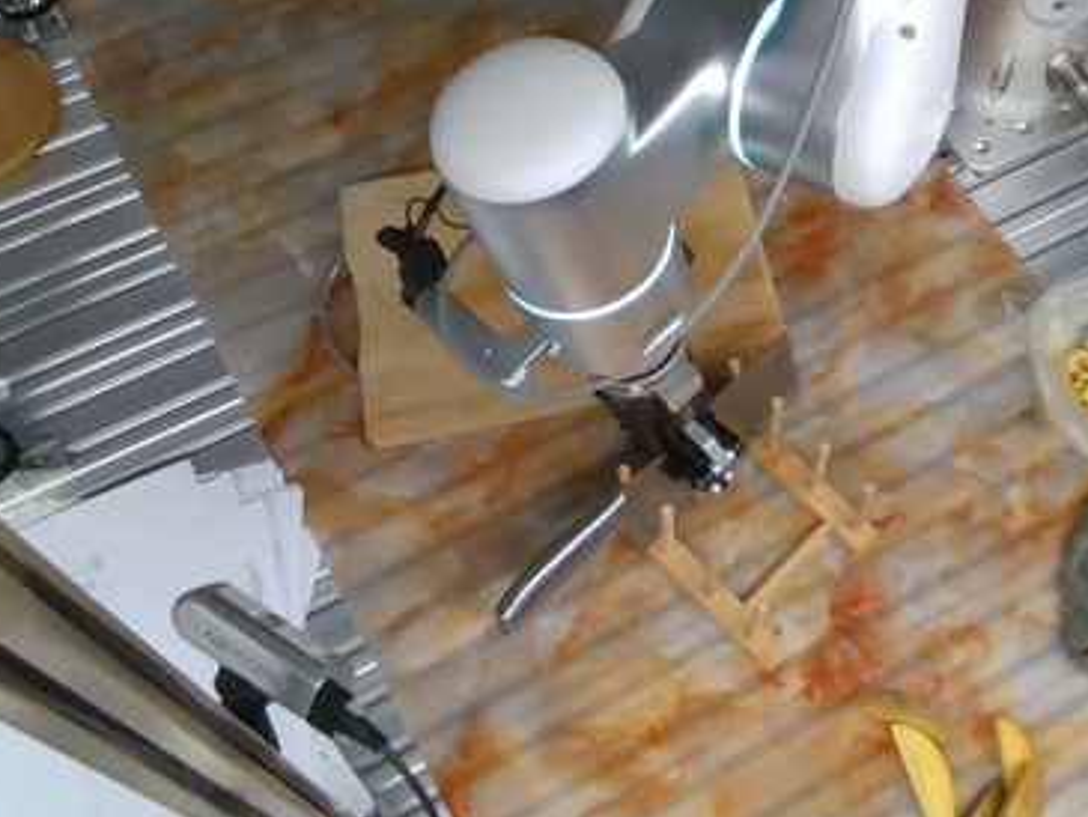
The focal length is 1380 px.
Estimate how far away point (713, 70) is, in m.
0.665
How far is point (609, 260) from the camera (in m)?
0.690
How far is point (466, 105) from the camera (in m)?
0.607
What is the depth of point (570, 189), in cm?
63.6
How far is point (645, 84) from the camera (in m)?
0.647
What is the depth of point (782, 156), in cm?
68.2
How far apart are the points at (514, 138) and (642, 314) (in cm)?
16.9
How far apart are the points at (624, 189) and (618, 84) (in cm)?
5.4
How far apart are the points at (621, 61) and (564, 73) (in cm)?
4.4
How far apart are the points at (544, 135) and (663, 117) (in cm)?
7.4
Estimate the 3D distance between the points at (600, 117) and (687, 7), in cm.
8.9
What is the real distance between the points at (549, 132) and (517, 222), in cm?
6.1
